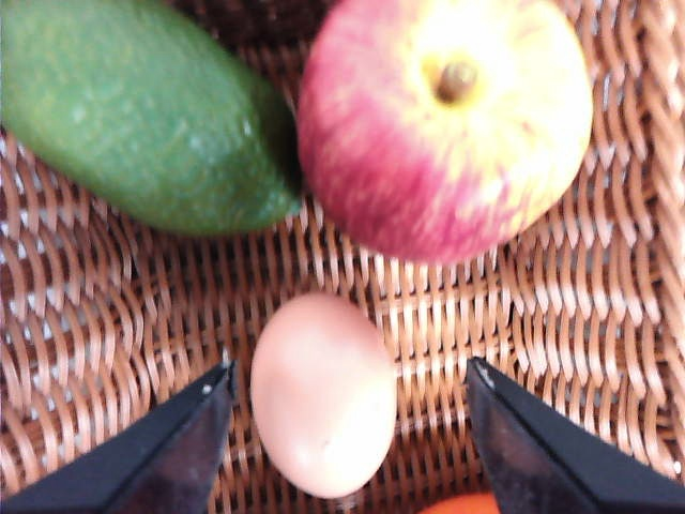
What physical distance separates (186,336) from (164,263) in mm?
26

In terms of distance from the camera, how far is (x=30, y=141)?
0.114 m

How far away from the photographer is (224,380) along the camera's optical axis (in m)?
0.111

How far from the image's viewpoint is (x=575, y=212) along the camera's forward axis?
14.7 cm

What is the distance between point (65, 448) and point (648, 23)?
7.42 inches

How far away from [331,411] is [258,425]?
0.025m

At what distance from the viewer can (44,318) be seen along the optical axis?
134mm

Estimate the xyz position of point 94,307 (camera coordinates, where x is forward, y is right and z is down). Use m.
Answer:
(0.150, -0.080, 0.016)

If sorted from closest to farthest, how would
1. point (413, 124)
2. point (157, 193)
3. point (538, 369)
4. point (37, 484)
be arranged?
point (37, 484) → point (413, 124) → point (157, 193) → point (538, 369)

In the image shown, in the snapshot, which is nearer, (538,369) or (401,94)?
(401,94)

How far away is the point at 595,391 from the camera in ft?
0.492

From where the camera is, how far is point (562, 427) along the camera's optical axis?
0.294 ft

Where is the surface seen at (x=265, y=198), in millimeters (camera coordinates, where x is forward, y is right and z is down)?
(131, -24, -16)

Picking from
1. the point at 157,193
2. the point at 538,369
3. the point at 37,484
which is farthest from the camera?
the point at 538,369

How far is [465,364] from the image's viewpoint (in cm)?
17.5

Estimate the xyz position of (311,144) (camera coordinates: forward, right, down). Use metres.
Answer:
(0.107, -0.010, -0.025)

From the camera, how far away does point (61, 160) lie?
115 millimetres

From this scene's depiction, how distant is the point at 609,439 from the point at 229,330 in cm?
12.5

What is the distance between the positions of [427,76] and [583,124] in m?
0.036

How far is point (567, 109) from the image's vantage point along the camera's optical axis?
10.2cm

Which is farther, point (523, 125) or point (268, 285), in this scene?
point (268, 285)

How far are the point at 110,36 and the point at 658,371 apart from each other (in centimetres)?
15.8
